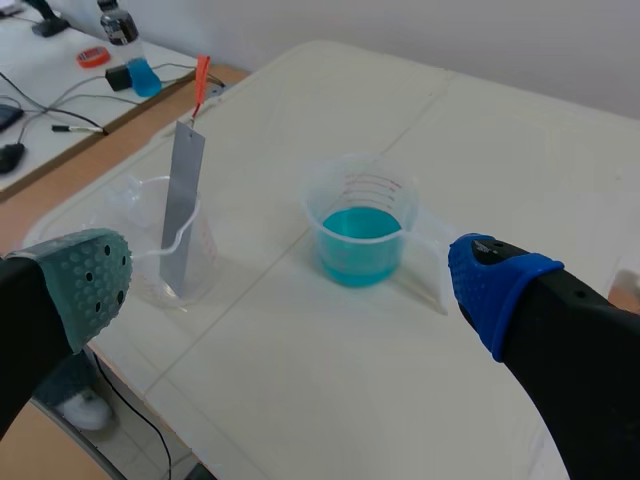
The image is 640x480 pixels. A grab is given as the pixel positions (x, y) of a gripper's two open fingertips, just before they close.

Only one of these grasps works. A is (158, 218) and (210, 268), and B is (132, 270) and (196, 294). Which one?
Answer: A

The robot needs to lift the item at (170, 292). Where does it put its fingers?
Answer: [[160, 227], [223, 248]]

